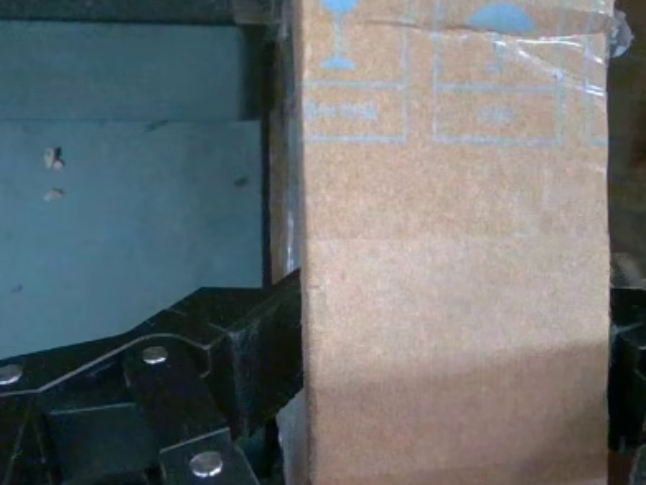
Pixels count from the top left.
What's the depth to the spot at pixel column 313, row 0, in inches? 4.4 in
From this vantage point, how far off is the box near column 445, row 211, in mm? 117 mm
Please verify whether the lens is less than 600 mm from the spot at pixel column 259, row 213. Yes
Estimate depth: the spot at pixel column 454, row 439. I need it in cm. 12.1 cm
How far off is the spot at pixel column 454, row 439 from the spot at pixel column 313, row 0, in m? 0.075 m
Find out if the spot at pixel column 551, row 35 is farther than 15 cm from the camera No
